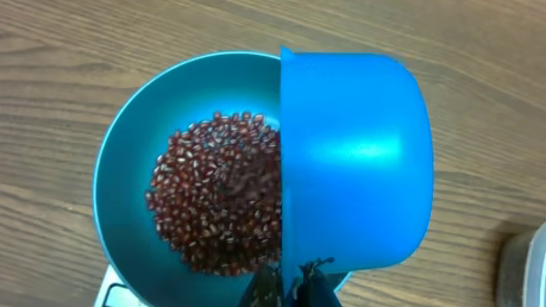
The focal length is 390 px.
How far is the small blue scoop at pixel column 352, row 160 from me, looking through this camera?
[A] 15.4 cm
[B] 9.6 cm
B

Given 10 cm, is the spot at column 257, row 215 nearer the camera than that?
[A] Yes
[B] No
B

For this photo, is the spot at column 8, row 167 or the blue bowl at pixel column 118, row 171 closer to the camera?
[A] the blue bowl at pixel column 118, row 171
[B] the spot at column 8, row 167
A

Taking the spot at column 277, row 76 as the closer one, how much farther is the spot at column 95, row 31?
[A] 1.2 cm
[B] 2.3 cm
[C] 8.0 cm
[D] 4.3 cm
C

